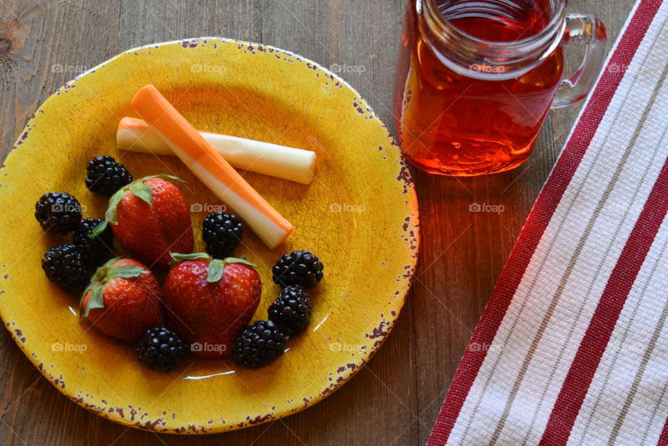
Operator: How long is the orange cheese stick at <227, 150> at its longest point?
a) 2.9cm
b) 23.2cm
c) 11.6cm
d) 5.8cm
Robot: c) 11.6cm
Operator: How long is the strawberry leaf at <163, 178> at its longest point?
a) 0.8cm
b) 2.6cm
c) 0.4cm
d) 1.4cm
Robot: b) 2.6cm
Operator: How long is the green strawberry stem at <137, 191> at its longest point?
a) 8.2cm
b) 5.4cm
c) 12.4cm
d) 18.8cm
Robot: b) 5.4cm
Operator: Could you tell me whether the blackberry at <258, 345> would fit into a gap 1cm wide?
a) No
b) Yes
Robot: a) No
